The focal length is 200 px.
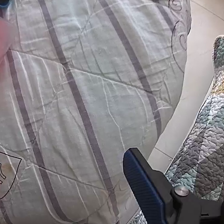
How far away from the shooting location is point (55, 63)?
20.5cm

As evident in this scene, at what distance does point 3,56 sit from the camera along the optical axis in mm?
193

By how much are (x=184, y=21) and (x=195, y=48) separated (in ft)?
2.66

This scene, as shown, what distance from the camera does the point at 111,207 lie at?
0.737 feet

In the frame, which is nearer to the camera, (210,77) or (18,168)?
(18,168)

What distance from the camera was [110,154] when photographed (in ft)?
0.65

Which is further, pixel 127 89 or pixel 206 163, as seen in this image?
pixel 206 163

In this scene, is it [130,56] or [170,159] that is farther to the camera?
[170,159]

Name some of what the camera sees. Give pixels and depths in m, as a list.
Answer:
- striped grey quilt [94,56]: 0.205 m

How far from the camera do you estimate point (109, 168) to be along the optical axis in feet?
0.65

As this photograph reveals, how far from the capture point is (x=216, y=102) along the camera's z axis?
1.968 feet

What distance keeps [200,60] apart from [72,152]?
0.92 m

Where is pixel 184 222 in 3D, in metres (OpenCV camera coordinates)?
(0.030, 0.041, 0.066)

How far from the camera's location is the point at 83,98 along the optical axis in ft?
0.66

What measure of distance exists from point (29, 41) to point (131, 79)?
0.406 feet

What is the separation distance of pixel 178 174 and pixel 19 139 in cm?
52.4

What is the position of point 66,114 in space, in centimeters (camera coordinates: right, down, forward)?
(-4.5, 0.3, 19.9)

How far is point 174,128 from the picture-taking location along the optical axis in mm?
896
